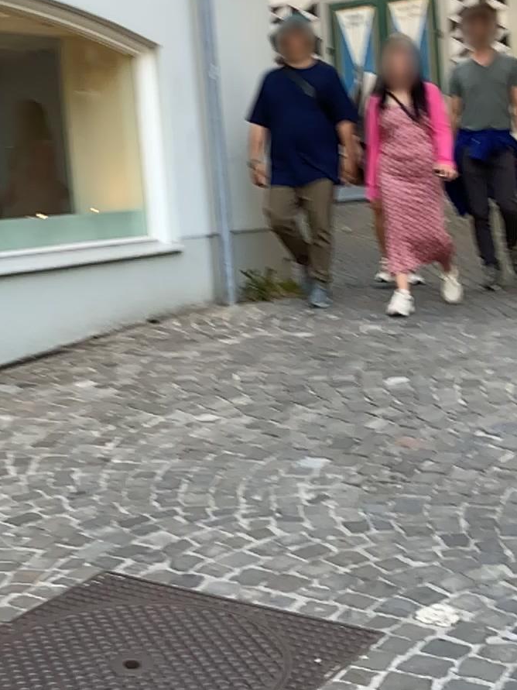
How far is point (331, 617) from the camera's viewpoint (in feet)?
9.54

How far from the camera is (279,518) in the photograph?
3.61 metres

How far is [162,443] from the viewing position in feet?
14.6

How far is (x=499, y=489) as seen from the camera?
12.2 feet

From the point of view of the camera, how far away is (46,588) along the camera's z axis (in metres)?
3.15

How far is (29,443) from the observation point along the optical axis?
4.51 m
